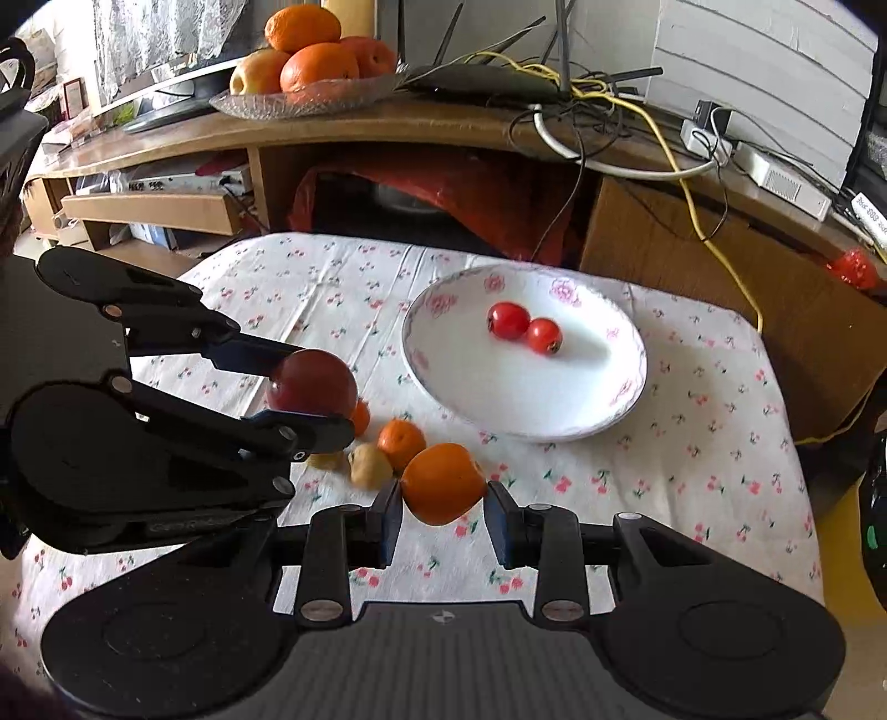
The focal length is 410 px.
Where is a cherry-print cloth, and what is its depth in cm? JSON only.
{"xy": [703, 458], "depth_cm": 25.8}
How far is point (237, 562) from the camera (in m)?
0.065
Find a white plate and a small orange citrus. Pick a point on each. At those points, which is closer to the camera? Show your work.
White plate: at (491, 381), depth ≈ 29.8 cm
Small orange citrus: at (442, 483), depth ≈ 13.5 cm
Depths: 13.5 < 29.8
Answer: small orange citrus
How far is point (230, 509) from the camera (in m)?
0.102
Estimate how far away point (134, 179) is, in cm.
49.8
